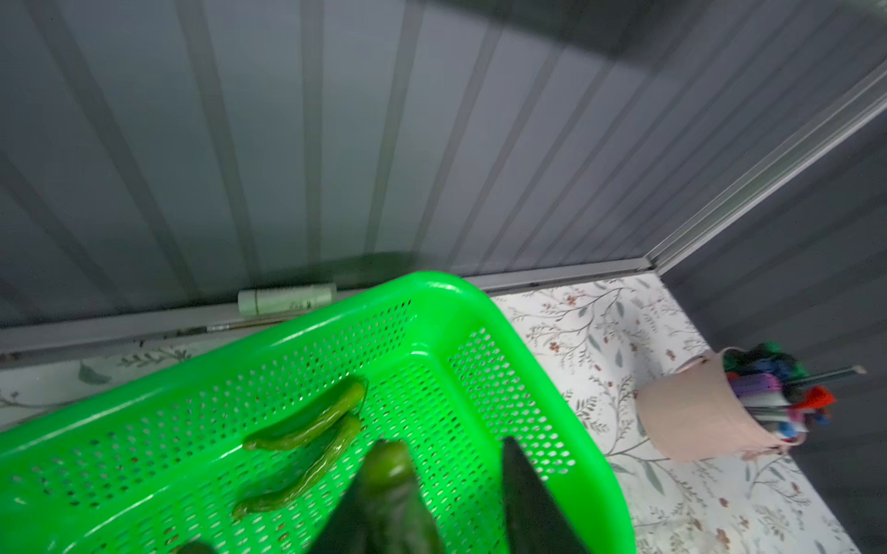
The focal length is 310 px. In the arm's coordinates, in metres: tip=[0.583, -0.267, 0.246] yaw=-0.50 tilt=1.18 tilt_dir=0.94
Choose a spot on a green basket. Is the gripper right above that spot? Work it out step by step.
Green basket: at (130, 472)
Going straight down, the gripper lands at: (360, 514)
Error right in the image: about -0.154 m
Error up in the image: about 0.015 m
Image right, in the arm's axes = (cos(yaw), sin(yaw)) = (cos(-0.50), sin(-0.50)) = (0.878, -0.479)
Image up, in the arm's axes = (-sin(yaw), cos(yaw)) = (0.479, 0.878)
Move = error right * image right + error up * image up = -0.154 * (0.878, -0.479) + 0.015 * (0.479, 0.878) = (-0.128, 0.087) m
Goal = tip + move = (0.583, -0.267) + (-0.128, 0.087) = (0.455, -0.180) m
Distance to move = sqrt((-0.128)^2 + 0.087^2) = 0.155 m
Lined up (within 0.02 m)? 0.155 >= 0.02, so no
